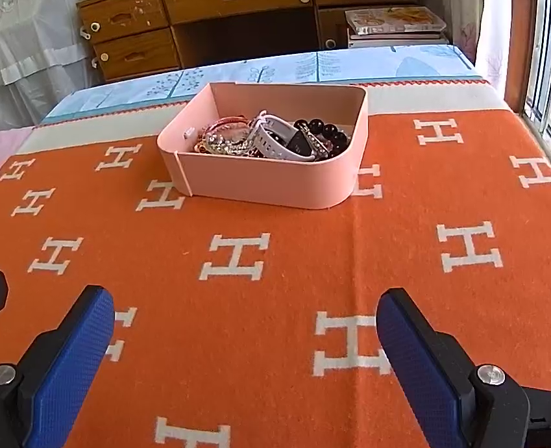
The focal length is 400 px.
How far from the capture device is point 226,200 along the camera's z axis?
1.127ft

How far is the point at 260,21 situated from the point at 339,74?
106.6 cm

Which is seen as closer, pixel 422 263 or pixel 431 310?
pixel 431 310

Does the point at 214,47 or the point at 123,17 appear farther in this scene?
the point at 214,47

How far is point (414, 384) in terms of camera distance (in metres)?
0.091

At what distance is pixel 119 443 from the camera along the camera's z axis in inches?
7.90

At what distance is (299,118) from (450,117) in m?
0.162

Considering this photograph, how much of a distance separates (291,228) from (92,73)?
1475 millimetres

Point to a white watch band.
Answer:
[280,139]

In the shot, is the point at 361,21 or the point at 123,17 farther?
the point at 123,17

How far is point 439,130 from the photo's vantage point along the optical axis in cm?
36.9

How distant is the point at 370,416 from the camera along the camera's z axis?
0.197m

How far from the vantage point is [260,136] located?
321 mm

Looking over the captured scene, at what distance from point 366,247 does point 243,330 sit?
10.4cm

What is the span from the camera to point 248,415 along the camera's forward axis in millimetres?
208

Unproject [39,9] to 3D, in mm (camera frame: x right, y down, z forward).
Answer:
(-862, -780, 1120)

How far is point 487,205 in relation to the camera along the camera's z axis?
289 mm

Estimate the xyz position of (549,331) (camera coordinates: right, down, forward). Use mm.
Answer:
(177, 72, 205)
